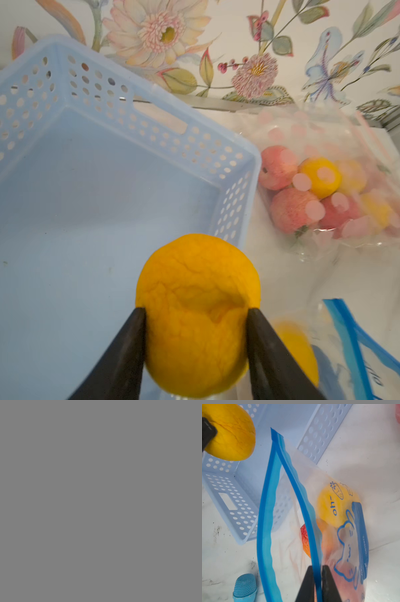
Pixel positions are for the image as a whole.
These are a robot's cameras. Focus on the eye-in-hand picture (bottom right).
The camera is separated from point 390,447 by 18.9 cm.
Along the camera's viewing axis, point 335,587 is 7.2 cm out.
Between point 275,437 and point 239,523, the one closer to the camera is point 275,437.
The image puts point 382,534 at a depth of 18.8 cm.
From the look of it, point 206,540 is 48.8 cm from the camera.
